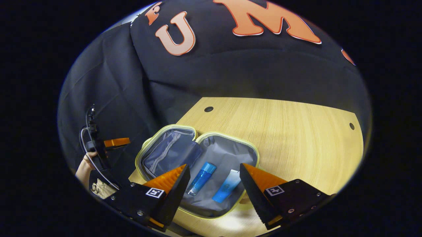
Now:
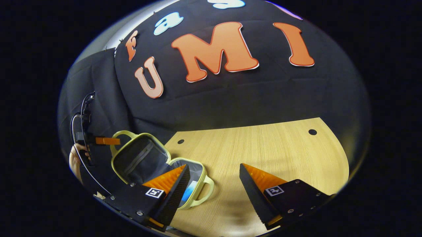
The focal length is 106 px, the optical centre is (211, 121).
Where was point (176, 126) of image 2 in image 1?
[202, 90]
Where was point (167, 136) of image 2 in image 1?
[190, 102]
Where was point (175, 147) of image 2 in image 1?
[202, 116]
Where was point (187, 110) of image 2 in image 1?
[226, 70]
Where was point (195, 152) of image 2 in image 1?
[231, 123]
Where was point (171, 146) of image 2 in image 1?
[196, 115]
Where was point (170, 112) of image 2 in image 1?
[200, 73]
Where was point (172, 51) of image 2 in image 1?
[214, 7]
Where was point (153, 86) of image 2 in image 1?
[180, 41]
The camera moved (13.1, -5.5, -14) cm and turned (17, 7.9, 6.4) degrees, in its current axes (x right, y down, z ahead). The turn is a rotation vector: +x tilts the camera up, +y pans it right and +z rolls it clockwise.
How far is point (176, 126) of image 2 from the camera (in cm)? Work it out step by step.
Same point in image 1: (202, 90)
Lens distortion: too large to triangulate
Depth ≈ 80.6 cm
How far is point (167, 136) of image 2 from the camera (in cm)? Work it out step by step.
Same point in image 1: (190, 102)
Lens distortion: small
Without the rotation = (190, 102) rotated by (-17, -7.9, -6.4) degrees = (174, 137)
Disparity in x = 174 − 167 = 7 px, too small to triangulate
Depth ≈ 91.9 cm
